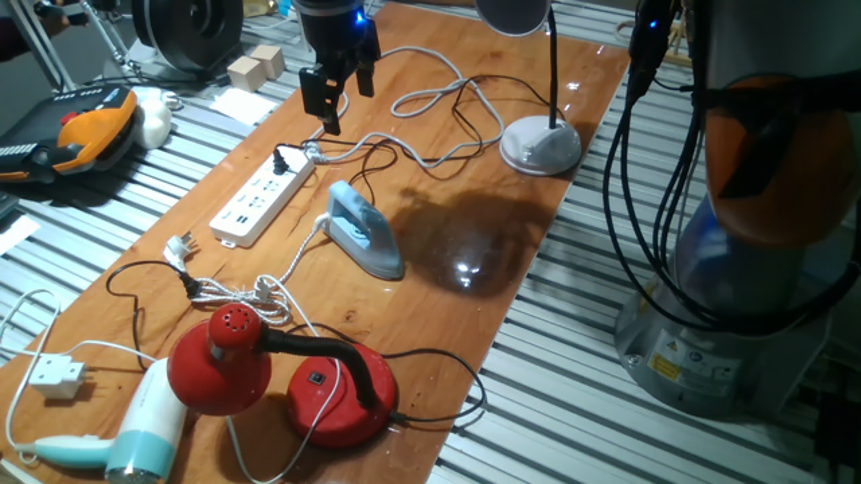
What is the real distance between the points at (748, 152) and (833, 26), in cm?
10.2
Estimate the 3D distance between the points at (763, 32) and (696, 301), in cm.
31.1
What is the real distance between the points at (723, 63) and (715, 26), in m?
0.030
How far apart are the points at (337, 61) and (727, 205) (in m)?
0.470
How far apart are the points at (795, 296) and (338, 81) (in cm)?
57.0
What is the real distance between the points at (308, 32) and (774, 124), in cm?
50.1
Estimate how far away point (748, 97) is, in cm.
47.9
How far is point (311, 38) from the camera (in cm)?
72.6
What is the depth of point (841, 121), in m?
0.460
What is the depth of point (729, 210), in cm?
51.8
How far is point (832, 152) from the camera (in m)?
0.466
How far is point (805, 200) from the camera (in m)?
0.482
